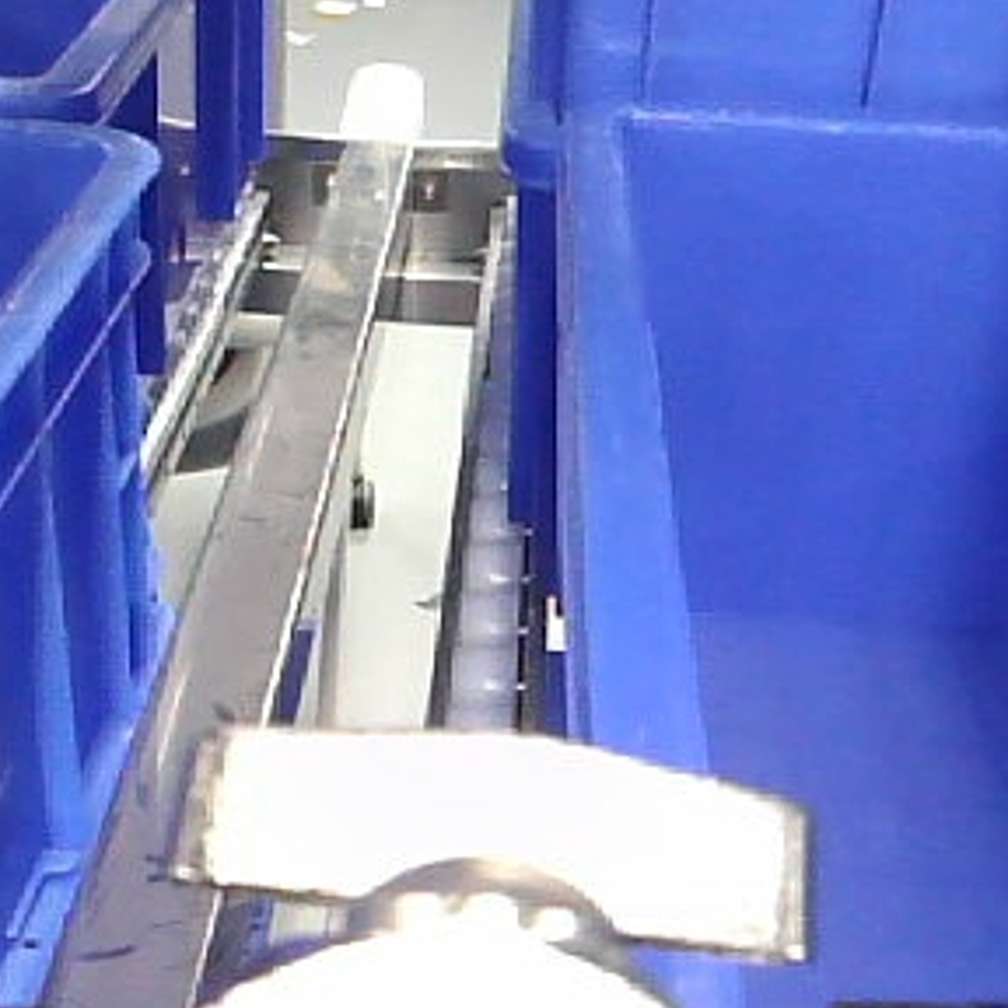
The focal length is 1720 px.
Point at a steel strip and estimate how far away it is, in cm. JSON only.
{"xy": [309, 470], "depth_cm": 63.5}
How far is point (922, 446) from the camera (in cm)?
54.5
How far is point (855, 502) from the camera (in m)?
0.557
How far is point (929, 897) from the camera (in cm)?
47.7
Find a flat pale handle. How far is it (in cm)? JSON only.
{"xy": [498, 848], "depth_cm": 12.4}
